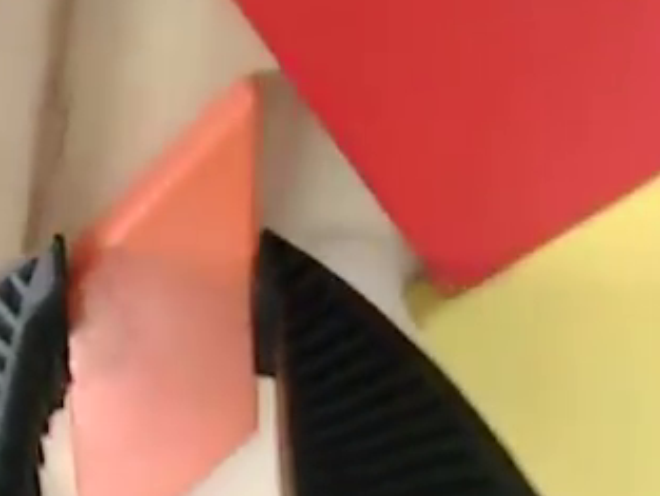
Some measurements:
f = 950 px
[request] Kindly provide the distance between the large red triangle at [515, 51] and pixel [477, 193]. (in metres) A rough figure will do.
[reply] 0.02 metres or so.
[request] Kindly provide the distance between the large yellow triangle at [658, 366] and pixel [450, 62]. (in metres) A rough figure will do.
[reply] 0.05 metres or so.
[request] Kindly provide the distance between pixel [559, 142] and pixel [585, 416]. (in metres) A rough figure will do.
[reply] 0.04 metres or so.
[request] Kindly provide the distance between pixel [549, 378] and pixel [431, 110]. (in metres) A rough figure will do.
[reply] 0.04 metres or so.
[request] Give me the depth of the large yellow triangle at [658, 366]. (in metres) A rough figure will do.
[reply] 0.14 metres.
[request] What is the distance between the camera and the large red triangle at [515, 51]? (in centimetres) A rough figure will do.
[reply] 12 centimetres from the camera.
